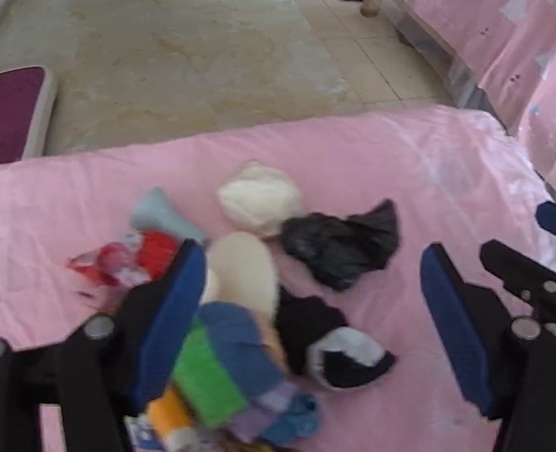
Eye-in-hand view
The photo places the surface at (36, 220) at a depth of 25.1 cm.
The surface at (508, 239) appears at a camera distance of 27.5 cm.
Comparing how far the surface at (189, 75) and the surface at (37, 2) are from the camera, the farther is the surface at (37, 2).
The surface at (286, 27) and the surface at (189, 75) are 61.9 cm apart.
The depth of the surface at (286, 293) is 21.7 cm.
